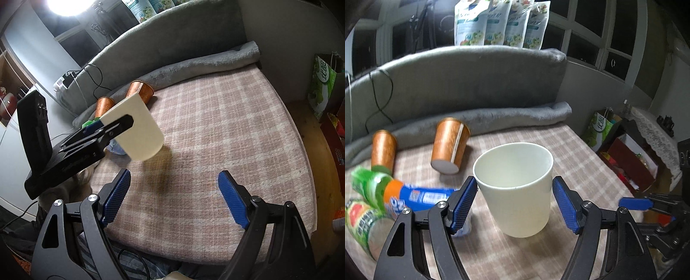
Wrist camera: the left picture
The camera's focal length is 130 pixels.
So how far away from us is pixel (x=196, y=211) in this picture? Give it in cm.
16.2cm.
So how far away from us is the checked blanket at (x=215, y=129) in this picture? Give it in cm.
22.2cm.
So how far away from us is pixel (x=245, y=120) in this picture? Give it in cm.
20.2cm.
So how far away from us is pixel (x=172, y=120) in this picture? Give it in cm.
28.3cm.
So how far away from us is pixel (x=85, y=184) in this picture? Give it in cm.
14.6cm.
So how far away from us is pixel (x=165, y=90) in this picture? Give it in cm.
36.1cm.
